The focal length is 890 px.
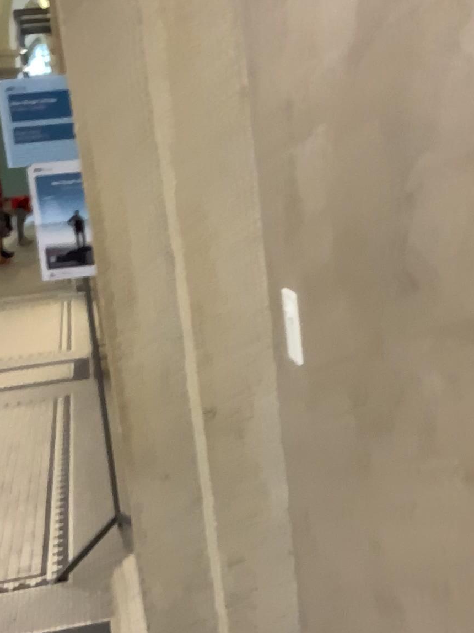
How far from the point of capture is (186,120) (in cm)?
184

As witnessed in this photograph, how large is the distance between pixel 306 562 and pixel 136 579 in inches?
20.0

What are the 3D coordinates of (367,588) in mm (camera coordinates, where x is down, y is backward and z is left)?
(454, -1483, -219)

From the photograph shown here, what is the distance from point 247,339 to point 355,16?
905mm

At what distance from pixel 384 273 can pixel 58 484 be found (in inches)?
128

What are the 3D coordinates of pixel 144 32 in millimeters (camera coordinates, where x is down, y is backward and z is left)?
(-602, -1895, 197)

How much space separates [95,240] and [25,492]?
2.48 m

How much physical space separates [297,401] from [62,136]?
1.75m

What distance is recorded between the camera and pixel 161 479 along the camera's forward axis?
84.0 inches

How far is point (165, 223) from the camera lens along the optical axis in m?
2.04

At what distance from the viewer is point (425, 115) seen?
3.22 feet

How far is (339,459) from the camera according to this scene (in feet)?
5.09

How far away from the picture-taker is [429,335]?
3.48ft

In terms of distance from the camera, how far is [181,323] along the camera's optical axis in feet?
6.56

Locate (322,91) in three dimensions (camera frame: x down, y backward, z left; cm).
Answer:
(-34, -134, -13)

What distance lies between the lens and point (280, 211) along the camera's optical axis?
5.61 feet

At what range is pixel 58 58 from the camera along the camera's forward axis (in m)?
1.92
